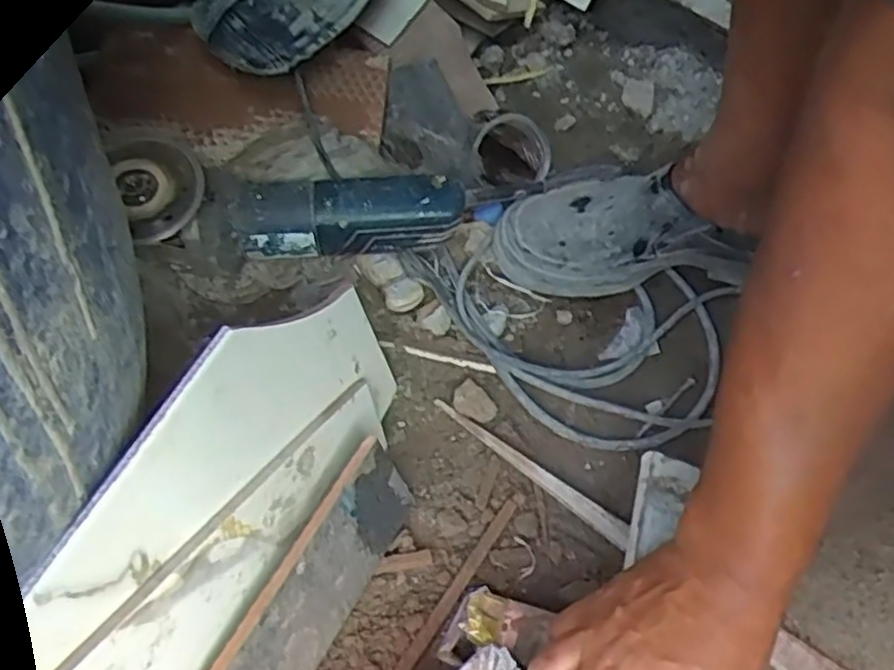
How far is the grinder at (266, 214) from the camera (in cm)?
57.9
